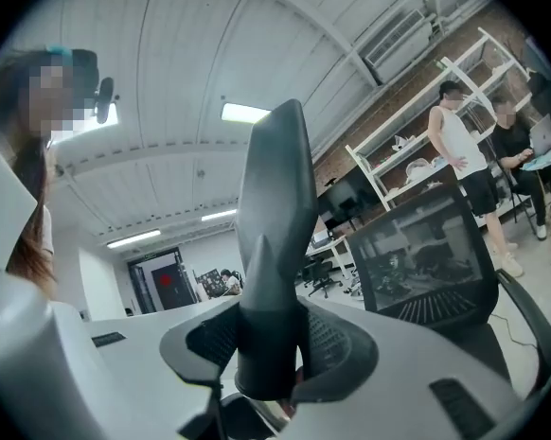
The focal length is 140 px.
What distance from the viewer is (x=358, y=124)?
2417 mm

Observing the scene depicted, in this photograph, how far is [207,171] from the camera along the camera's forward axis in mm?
2610

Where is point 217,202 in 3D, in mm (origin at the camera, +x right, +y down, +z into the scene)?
(-1660, -499, 3914)

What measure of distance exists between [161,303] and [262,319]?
258.21 inches

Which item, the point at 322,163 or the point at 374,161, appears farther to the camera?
the point at 322,163

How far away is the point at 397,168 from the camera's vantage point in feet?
6.80

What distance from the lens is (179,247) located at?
15.335ft

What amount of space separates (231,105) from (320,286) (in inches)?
127.75

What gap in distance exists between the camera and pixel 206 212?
379.1 centimetres

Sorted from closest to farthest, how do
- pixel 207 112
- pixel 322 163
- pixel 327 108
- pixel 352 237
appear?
pixel 352 237, pixel 207 112, pixel 327 108, pixel 322 163

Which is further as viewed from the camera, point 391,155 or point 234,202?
point 234,202

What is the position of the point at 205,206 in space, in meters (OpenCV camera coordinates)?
(-1.948, -0.387, 3.774)

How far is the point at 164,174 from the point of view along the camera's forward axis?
205.2cm

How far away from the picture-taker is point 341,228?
10.440 feet

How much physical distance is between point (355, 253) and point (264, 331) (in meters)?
0.63

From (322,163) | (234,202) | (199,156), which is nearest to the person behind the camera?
(199,156)

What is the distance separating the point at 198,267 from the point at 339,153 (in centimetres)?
564.5

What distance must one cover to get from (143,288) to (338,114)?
7872 mm

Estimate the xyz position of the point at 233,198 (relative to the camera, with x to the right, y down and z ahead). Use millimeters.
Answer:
(-1247, -655, 4145)

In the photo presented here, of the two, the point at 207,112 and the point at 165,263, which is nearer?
the point at 207,112

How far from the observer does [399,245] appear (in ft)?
1.50

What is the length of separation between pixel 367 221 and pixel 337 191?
34.14 inches

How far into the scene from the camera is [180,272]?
459.4 centimetres
